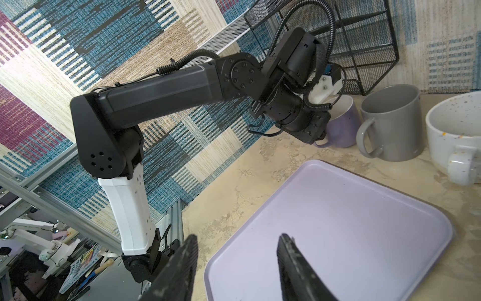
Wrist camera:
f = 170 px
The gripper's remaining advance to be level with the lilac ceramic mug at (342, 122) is 11.5 inches.
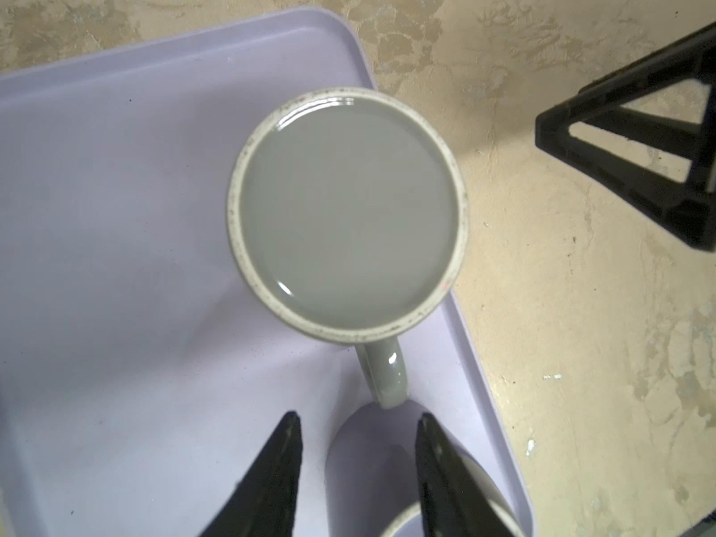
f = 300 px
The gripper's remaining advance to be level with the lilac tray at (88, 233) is 4.3 inches.
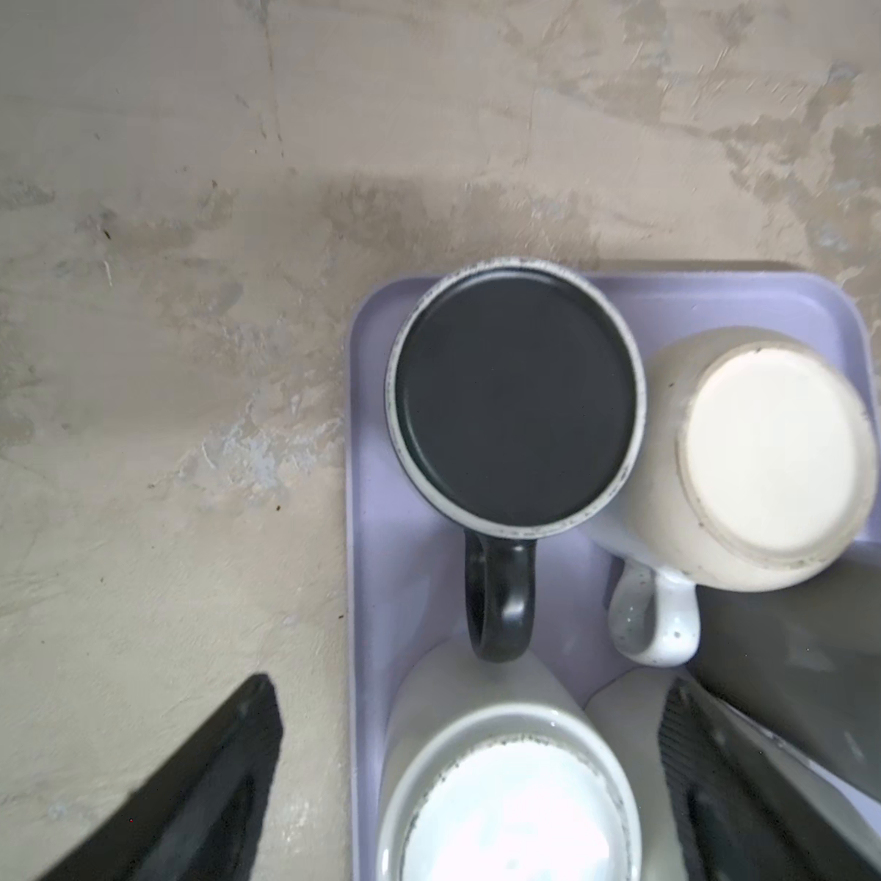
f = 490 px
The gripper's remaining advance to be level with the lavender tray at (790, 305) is 8.0 inches.
